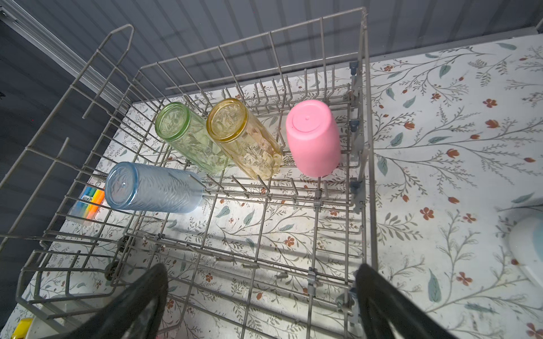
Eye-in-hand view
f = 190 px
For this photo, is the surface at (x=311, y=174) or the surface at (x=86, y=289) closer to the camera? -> the surface at (x=311, y=174)
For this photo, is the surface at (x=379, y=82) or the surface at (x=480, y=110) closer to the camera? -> the surface at (x=480, y=110)
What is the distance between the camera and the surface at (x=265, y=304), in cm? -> 30.2 cm
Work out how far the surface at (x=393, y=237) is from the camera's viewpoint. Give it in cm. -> 28.1 cm
